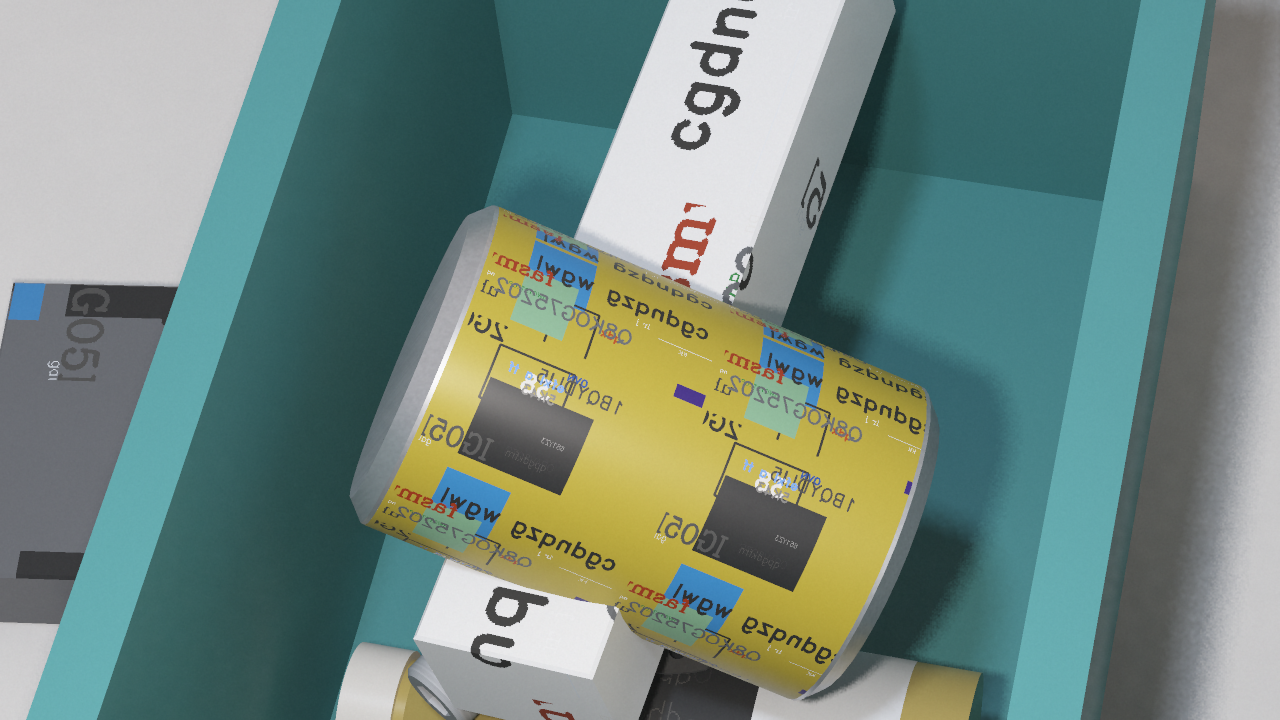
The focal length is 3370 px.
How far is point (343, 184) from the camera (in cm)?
77.2
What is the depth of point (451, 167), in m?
0.873
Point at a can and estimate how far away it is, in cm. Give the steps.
Position in the image: (649, 455)
Opposite edges: (400, 352), (903, 564)
Apparent size = sqrt((903 - 400)^2 + (564 - 352)^2) = 546 px
Physical size: about 11.9 cm
Distance from the camera = focal length * physical size / apparent size = 3370 * 11.9 / 546 = 73.4 cm
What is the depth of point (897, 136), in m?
0.902
